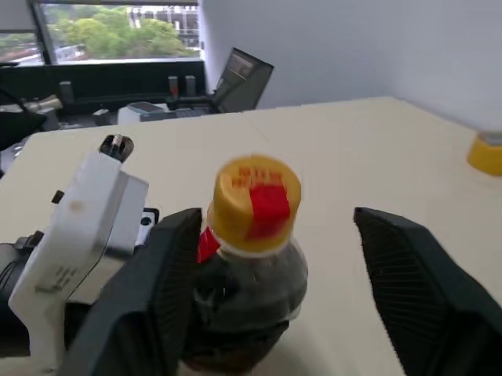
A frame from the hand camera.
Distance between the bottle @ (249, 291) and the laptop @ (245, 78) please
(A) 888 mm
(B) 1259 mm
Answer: (A) 888 mm
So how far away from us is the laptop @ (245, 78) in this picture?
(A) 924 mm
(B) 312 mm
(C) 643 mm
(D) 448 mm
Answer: (A) 924 mm
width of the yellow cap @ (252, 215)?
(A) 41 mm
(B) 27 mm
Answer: (B) 27 mm
